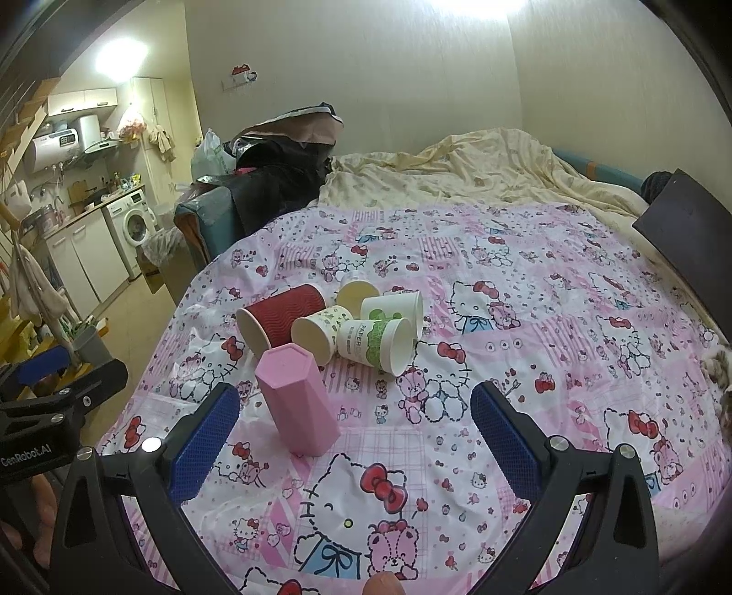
Prompt: which is deeper pixel (473, 76) or pixel (452, 291)
Tell me briefly.
Response: Pixel (473, 76), by depth.

Prompt: Of the two, pixel (295, 255) and pixel (166, 375), which one is farther back? Answer in a sentence.
Response: Pixel (295, 255) is more distant.

Prompt: Relative to the camera, is pixel (358, 295) nearer than pixel (561, 158)? (yes/no)
Response: Yes.

Prompt: How far is pixel (452, 291) away from pixel (358, 295)? Tell me briefly.
Response: Roughly 18 cm in a straight line.

Prompt: How far into the scene is pixel (516, 139), counting from the camera? Answer in a sentence.
Response: It's about 116 cm away.

